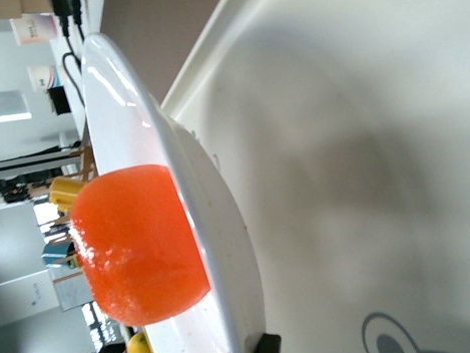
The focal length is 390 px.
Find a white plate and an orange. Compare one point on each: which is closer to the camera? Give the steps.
White plate: at (131, 130), depth ≈ 21.0 cm
Orange: at (142, 266), depth ≈ 15.1 cm
Compare the depths: 15.1 < 21.0
Closer: orange
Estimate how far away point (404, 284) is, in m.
0.143
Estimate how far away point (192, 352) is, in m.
0.245
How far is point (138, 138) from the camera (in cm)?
21.1
